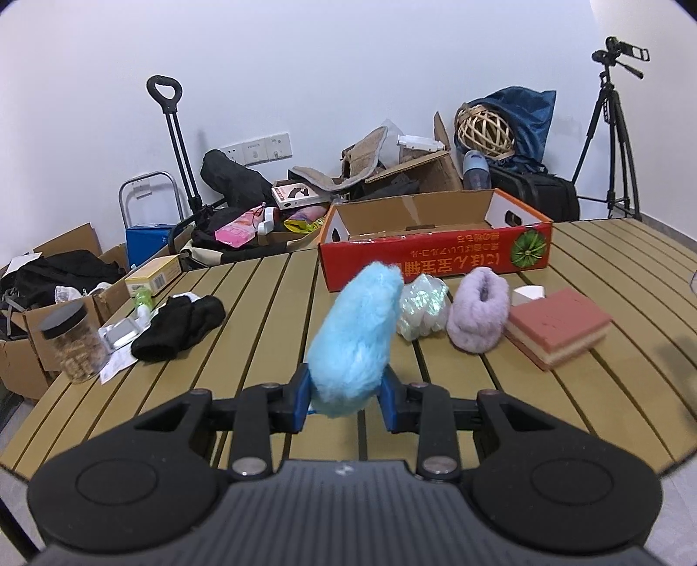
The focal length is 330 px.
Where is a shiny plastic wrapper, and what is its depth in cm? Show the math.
Pixel: (423, 307)
Edges: (417, 338), (431, 276)
Apparent size = sqrt((431 - 417)^2 + (338 - 276)^2) = 64 px
Actual size ≈ 6.5 cm
Distance from the camera = focal length * actual size / apparent size = 330 * 6.5 / 64 = 33.5 cm
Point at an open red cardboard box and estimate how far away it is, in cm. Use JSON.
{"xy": [436, 255], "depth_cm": 41.3}
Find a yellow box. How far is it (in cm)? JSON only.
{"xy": [153, 274], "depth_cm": 55.3}
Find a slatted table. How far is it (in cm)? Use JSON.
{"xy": [244, 305], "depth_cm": 46.5}
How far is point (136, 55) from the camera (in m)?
0.83
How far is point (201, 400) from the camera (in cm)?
8.7
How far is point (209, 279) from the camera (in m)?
0.59
